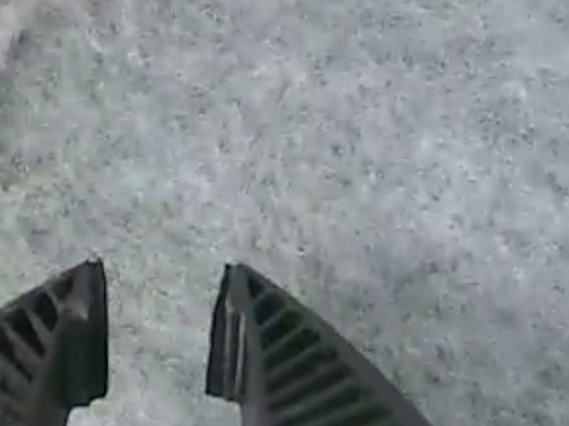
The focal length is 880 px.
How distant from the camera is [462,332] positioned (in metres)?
0.175

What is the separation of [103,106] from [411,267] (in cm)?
7.7

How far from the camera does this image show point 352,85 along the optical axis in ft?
0.647

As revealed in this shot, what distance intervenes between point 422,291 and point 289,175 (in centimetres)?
3.6

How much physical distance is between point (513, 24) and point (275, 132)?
0.057 m

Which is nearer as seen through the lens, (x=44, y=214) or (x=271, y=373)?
(x=271, y=373)

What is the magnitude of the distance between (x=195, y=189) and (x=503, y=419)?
2.93 inches

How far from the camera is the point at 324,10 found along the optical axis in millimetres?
205

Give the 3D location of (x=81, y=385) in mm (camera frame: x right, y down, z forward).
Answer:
(-27, 23, 117)

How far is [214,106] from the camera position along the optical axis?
0.647ft

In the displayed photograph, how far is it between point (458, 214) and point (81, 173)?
0.264 feet

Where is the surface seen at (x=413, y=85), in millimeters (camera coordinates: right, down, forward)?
(28, -28, 196)

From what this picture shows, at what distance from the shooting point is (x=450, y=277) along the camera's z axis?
0.589ft

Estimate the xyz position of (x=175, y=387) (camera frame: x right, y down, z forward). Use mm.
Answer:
(-21, 34, 174)

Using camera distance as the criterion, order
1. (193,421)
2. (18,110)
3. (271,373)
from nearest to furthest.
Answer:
(271,373)
(193,421)
(18,110)

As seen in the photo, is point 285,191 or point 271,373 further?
point 285,191

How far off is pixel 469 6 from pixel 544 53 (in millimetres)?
19

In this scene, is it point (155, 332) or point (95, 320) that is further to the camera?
point (155, 332)

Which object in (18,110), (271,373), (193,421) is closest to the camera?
(271,373)

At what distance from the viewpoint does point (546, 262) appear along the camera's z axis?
0.180 m

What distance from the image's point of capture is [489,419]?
0.169 m

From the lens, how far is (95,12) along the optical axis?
209 millimetres

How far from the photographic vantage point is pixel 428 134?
0.192 metres
